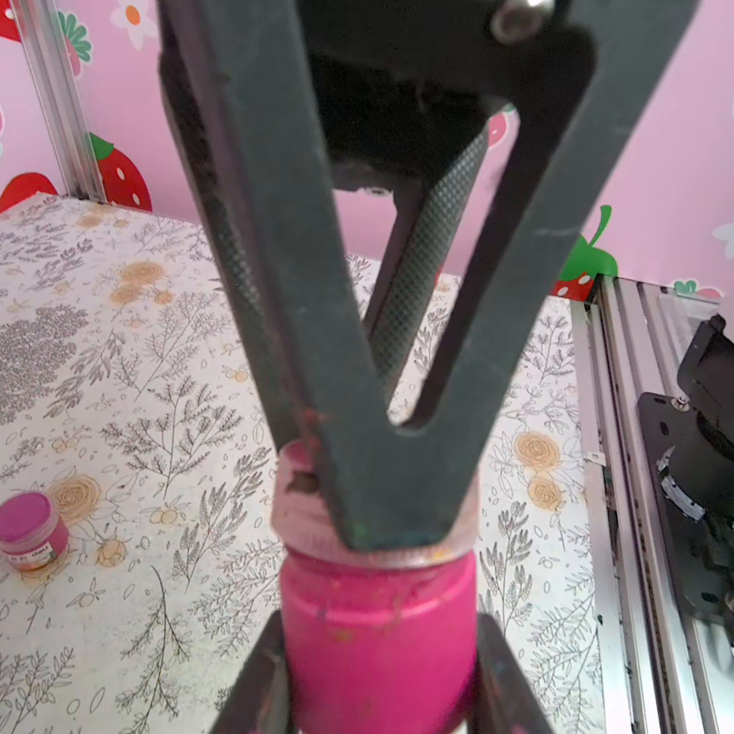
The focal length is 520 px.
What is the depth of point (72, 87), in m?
0.64
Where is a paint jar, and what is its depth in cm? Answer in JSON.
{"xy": [29, 530], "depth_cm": 30.3}
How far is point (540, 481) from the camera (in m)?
0.40
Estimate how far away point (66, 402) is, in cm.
41.9
